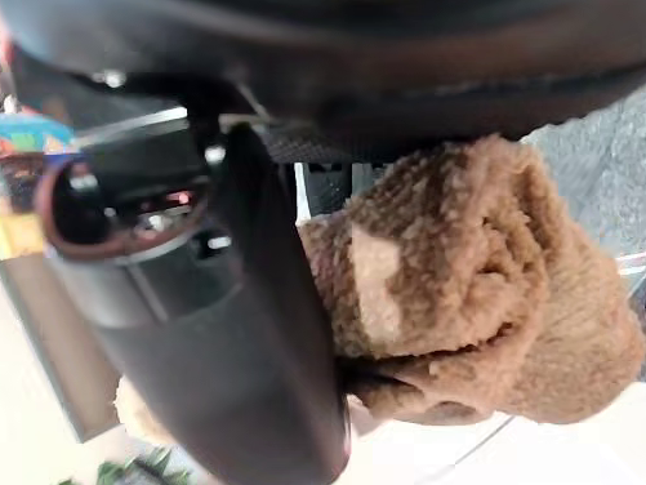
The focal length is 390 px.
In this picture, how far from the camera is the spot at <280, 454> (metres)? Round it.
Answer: 0.07 m.
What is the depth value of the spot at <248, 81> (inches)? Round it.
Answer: 2 in.
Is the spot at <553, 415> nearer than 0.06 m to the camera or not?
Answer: No.
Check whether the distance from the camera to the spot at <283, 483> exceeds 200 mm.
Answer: No.
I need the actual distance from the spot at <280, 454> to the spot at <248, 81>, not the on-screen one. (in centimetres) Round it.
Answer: 7 cm.
